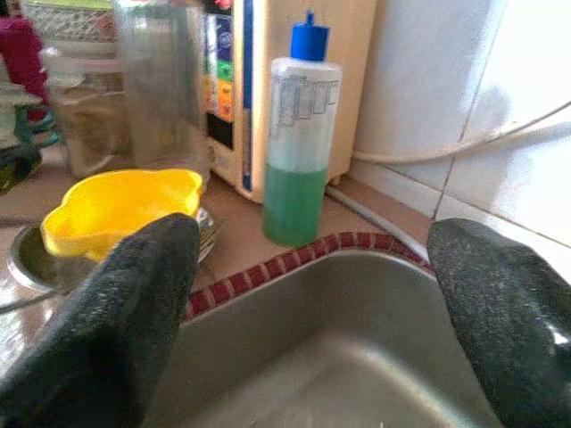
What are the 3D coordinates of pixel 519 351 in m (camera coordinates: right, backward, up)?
(0.043, -0.065, -0.026)

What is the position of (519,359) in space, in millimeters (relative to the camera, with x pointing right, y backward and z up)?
(43, -65, -28)

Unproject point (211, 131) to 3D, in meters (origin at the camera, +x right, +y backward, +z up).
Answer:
(-0.088, -0.422, 0.091)

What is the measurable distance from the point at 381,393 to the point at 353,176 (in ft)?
0.913

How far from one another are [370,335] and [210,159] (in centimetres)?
28.8

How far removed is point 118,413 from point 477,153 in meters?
0.401

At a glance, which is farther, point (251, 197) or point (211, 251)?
point (251, 197)

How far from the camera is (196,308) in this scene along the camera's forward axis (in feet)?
0.959

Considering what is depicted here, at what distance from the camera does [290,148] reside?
1.018 ft

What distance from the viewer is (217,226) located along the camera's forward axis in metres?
0.338

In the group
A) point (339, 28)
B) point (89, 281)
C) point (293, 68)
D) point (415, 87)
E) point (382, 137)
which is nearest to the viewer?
point (89, 281)

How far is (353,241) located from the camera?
392mm

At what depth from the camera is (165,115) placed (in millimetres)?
397

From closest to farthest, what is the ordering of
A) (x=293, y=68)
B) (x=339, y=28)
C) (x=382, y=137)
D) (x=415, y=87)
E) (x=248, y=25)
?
(x=293, y=68) → (x=248, y=25) → (x=339, y=28) → (x=415, y=87) → (x=382, y=137)

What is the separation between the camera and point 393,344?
40.8cm

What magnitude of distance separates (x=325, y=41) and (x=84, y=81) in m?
0.275

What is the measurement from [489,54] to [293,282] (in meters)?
0.294

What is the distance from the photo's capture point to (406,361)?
1.315 feet

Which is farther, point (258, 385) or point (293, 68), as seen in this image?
point (258, 385)

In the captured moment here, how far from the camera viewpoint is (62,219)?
277mm

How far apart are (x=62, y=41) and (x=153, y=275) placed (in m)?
0.422

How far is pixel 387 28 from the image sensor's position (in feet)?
1.371
